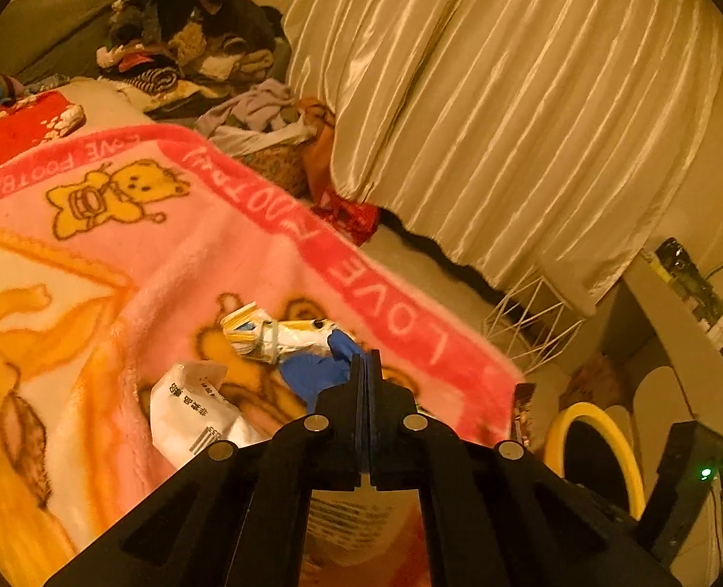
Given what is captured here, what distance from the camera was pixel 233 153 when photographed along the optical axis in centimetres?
109.6

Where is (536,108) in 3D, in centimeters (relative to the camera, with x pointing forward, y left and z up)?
(92.3, -72.2, 76.5)

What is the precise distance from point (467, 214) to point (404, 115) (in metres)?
0.541

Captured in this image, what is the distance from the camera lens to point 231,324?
0.220 meters

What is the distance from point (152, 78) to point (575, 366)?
2523 millimetres

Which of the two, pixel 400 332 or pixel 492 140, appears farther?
pixel 492 140

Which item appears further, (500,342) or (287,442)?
(500,342)

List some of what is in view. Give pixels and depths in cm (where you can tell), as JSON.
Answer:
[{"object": "yellow-white wrapper", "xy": [273, 336], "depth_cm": 22.6}, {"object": "pink blanket", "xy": [165, 255], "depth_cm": 25.7}, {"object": "white packet", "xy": [190, 412], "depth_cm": 11.9}, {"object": "crumpled blue glove", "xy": [315, 370]}]

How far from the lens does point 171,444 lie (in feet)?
0.364

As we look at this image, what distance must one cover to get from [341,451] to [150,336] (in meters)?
0.190

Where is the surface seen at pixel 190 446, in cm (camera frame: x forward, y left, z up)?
(11.3, 8.1, -7.2)

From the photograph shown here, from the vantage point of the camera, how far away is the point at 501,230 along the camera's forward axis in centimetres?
125.8

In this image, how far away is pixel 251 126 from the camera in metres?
1.087

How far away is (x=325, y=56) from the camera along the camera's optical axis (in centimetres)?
121.9

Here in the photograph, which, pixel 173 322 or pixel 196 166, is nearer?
pixel 173 322

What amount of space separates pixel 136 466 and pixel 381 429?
15.2 centimetres

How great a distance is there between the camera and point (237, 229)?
321 mm

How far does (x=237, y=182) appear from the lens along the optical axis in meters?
0.384
